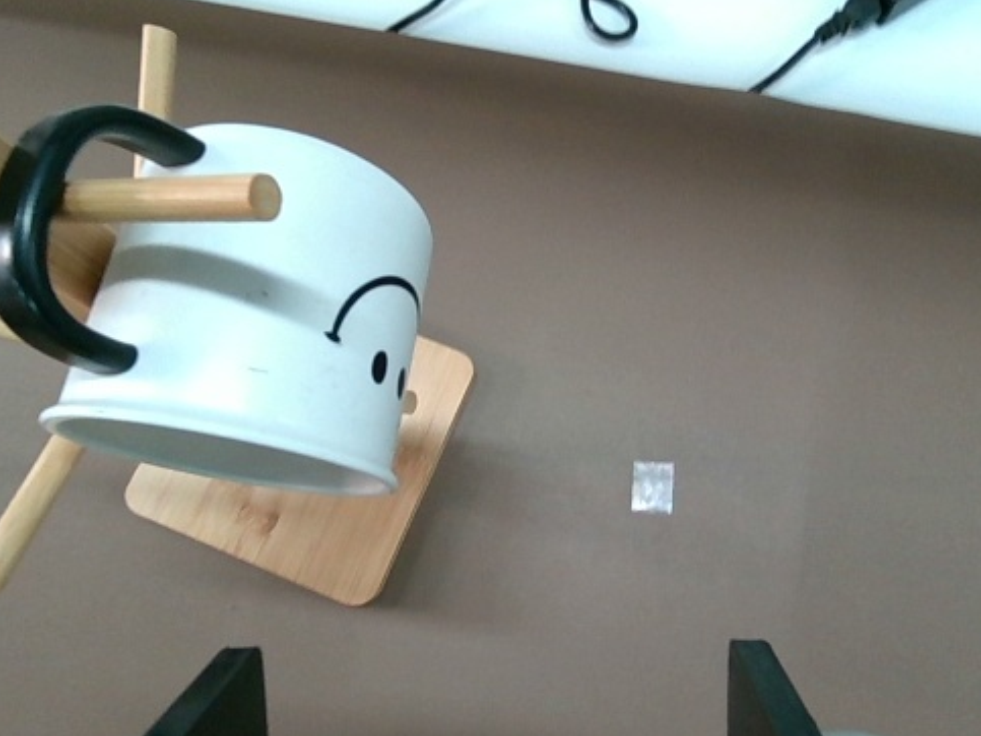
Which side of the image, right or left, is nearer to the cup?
left
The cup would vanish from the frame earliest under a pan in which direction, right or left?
right
